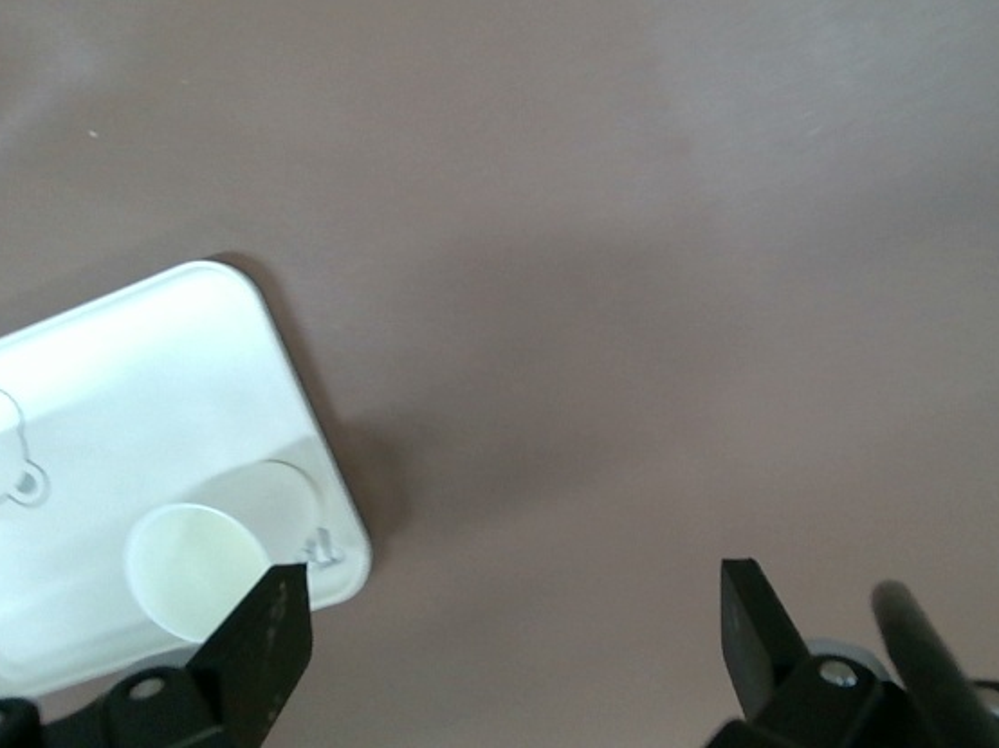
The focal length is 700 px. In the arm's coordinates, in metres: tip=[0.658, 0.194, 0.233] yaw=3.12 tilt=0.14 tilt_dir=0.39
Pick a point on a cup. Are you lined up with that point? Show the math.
Cup: pixel (199, 550)
Where the gripper would land: (588, 356)
Error right in the picture ≈ -0.239 m
Error up in the picture ≈ -0.124 m
Picture right, in the arm's axes = (cos(yaw), sin(yaw)) = (cos(3.12), sin(3.12)) = (-1.000, 0.022)
Picture up, in the arm's axes = (-sin(yaw), cos(yaw)) = (-0.022, -1.000)
Move = error right × picture right + error up × picture up = -0.239 × (-1.000, 0.022) + (-0.124) × (-0.022, -1.000) = (0.242, 0.119) m
Goal = tip + move = (0.658, 0.194) + (0.242, 0.119) = (0.900, 0.313) m
Length of the move = √(0.242² + 0.119²) = 0.270 m
Lined up (within 0.02 m)? 0.270 ≥ 0.02, so no
